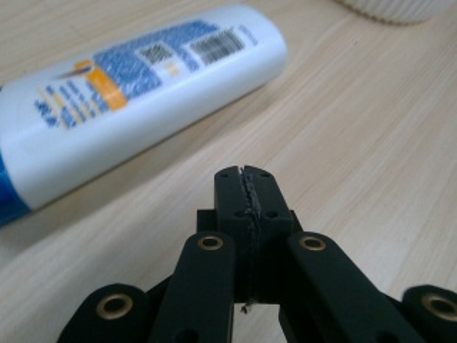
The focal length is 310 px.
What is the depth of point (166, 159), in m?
0.160
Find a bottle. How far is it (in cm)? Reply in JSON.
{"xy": [46, 132], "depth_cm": 11.8}
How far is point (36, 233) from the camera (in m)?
0.133
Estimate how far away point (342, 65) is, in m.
0.218
